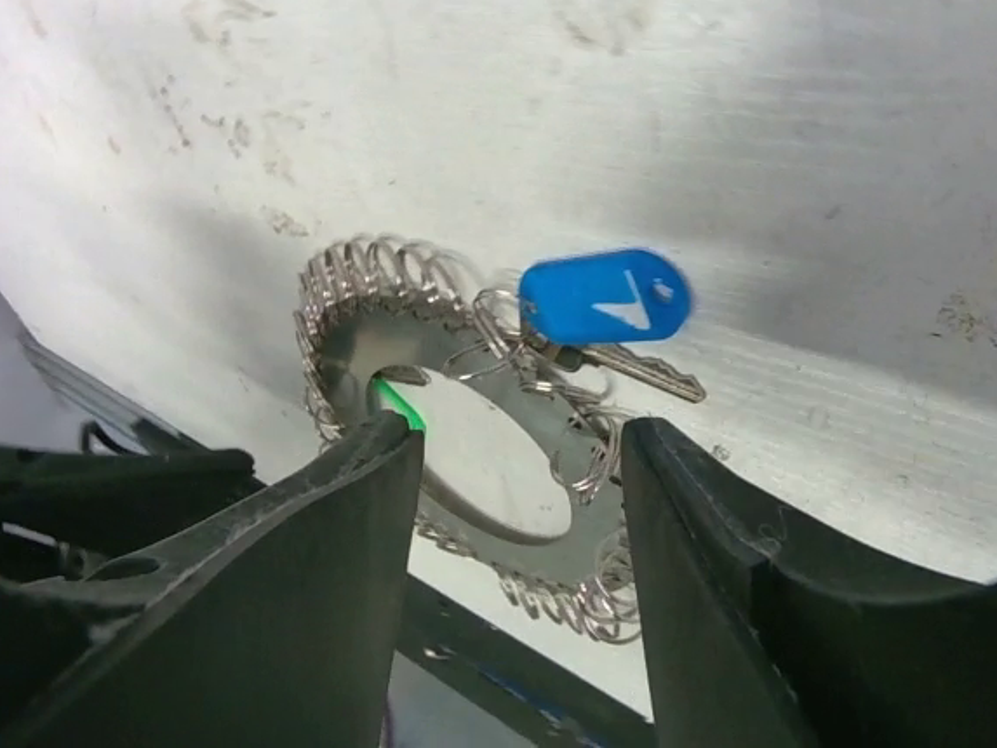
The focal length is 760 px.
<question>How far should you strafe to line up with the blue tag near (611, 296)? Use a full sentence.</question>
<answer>The TCP must translate sideways to align with the blue tag near (611, 296), by 2.2 centimetres right.</answer>
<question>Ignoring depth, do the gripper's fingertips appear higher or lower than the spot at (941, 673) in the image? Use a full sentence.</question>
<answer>The gripper's fingertips are higher in the image.</answer>
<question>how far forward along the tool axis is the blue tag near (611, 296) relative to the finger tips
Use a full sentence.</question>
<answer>The forward distance from the fingertips along the tool axis to the blue tag near (611, 296) is 3.7 centimetres.</answer>
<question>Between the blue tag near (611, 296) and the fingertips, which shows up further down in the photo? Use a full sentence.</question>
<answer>In the photo, the fingertips appear further down.</answer>
